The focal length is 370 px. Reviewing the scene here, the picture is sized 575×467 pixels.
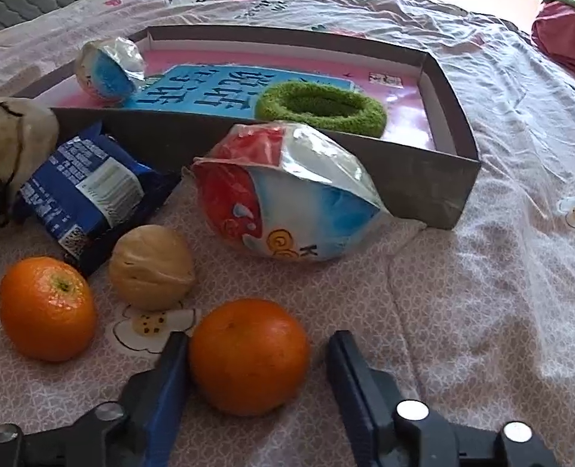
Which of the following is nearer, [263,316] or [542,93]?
[263,316]

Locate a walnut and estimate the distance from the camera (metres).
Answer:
(153, 268), 0.122 metres

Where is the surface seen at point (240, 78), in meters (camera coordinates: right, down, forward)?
(-0.037, -0.129, 0.285)

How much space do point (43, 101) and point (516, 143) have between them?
38.0 cm

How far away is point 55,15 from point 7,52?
0.21 m

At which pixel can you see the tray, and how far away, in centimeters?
(452, 115), 21.3 centimeters

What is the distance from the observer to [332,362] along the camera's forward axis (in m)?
0.11

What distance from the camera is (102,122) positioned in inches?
6.73

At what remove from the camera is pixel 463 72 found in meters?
0.38

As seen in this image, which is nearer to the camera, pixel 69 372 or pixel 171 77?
pixel 69 372

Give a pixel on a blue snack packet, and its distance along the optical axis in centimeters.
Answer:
(93, 187), 14.3 centimeters

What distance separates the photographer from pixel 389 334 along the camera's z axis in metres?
0.13

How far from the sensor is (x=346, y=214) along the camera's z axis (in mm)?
122

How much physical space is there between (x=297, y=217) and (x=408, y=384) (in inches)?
2.68

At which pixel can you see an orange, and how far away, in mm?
(248, 354), 98 mm

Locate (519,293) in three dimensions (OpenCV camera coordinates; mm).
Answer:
(96, 24, 129)

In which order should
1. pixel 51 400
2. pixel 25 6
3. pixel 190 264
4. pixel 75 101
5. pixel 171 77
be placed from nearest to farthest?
pixel 51 400, pixel 190 264, pixel 75 101, pixel 171 77, pixel 25 6

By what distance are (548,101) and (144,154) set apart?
46.4 centimetres

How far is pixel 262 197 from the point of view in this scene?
117mm

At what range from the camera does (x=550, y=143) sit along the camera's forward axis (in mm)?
277

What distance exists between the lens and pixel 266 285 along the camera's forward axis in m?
0.14
